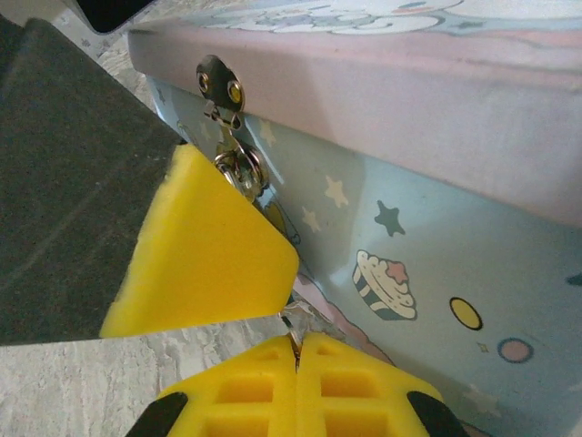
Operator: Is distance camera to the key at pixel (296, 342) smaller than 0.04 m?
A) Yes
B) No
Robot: B) No
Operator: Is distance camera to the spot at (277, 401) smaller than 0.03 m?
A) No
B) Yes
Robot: A) No
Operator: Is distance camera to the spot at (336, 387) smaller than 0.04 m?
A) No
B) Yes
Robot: A) No
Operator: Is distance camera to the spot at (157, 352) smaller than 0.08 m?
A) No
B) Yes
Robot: A) No
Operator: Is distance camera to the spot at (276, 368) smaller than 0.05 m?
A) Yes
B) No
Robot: B) No
